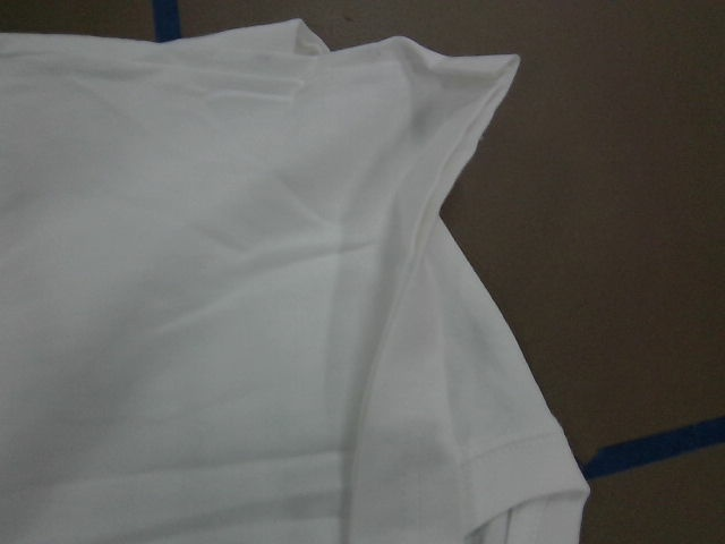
### Which of the point at [536, 353] and the point at [7, 467] is at the front, depth-wise?
The point at [7, 467].

### Give me the range from the camera to the point at [133, 223].
About 7.2 in.

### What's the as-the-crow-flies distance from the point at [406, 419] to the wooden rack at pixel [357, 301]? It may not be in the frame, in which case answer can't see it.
can't see it

### Range to the T-shirt at pixel [227, 283]? It may not be in the frame, in which case answer can't see it.
About 7.3 in.

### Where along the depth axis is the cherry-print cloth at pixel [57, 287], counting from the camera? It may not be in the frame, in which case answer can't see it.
can't see it

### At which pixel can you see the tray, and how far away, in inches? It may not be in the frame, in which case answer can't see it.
can't see it

